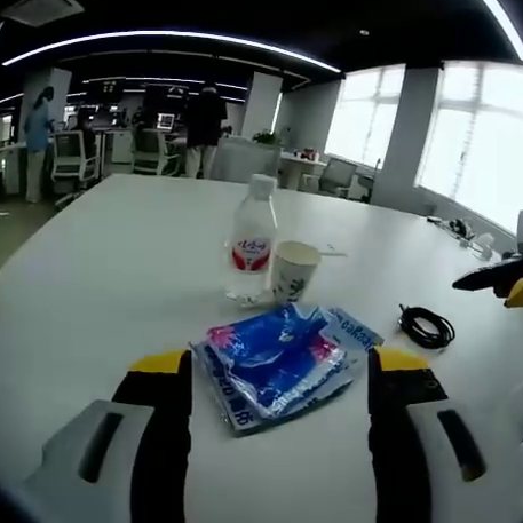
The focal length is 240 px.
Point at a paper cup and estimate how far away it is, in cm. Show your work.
Location: (296, 271)
Opposite edges: (272, 269), (311, 276)
Span in the image = sqrt((311 - 272)**2 + (276 - 269)**2) = 40 px
True span ~ 5.4 cm
Distance = focal length * true span / span in the image = 240 * 5.4 / 40 = 32.4 cm
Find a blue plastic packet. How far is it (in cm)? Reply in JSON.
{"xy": [272, 363], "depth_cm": 20.5}
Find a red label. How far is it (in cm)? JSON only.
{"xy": [250, 243], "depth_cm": 28.0}
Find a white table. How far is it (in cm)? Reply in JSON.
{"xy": [78, 283], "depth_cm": 26.3}
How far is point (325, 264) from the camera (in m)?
0.50
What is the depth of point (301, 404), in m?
0.19
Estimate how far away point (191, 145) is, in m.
2.43
